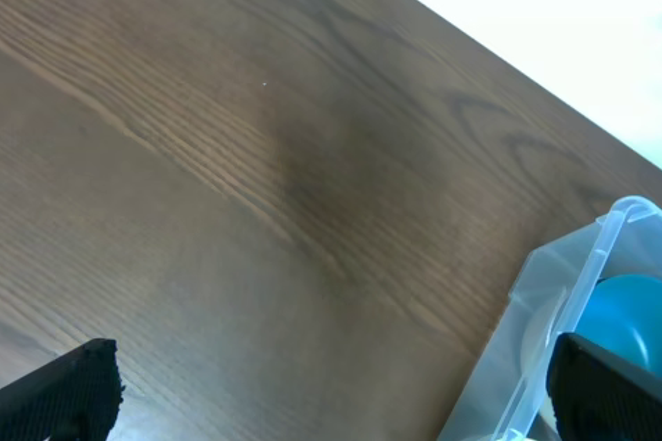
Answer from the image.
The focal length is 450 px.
<question>Measured only along the gripper's pointing direction, how far away from the fingertips is the container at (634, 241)? Tell me briefly.</question>
<answer>Looks like 27.8cm.</answer>
<question>Can you confirm the container lies to the right of the end effector? Yes or no?</question>
<answer>yes</answer>
